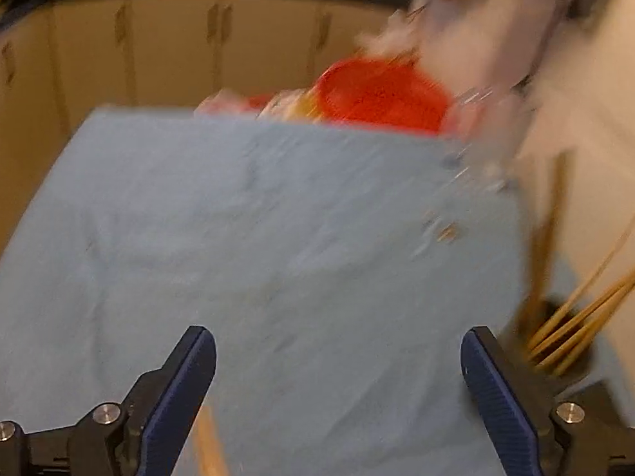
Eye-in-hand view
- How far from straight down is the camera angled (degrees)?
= 46
